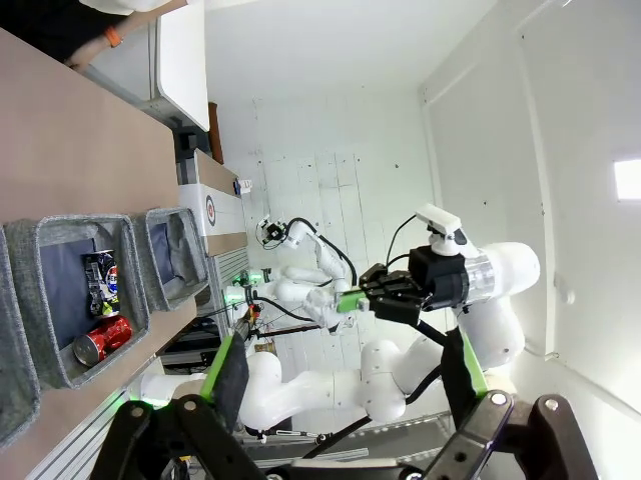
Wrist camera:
Say the depth of the spot at (389, 45). Roughly is fine.
Answer: 2.4 m
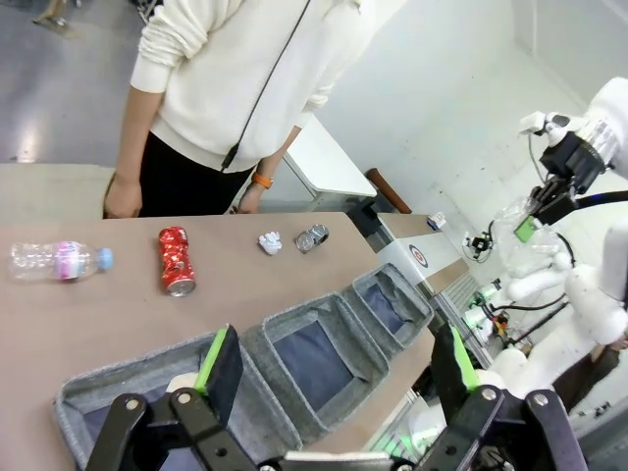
Say the depth of the spot at (379, 221). Roughly is fine.
Answer: 2.1 m
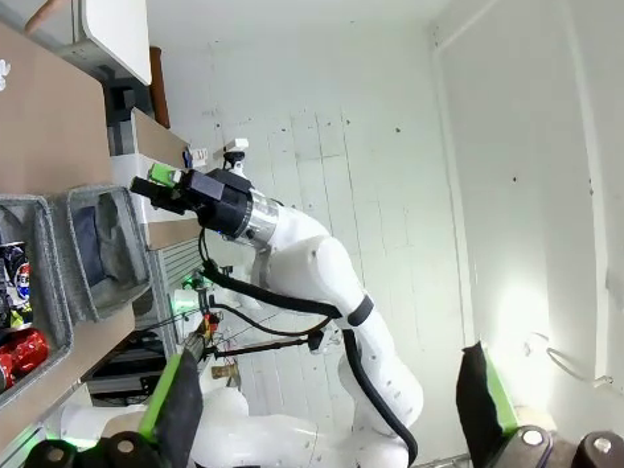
Say the depth of the spot at (106, 251). Roughly is fine.
Answer: 0.9 m
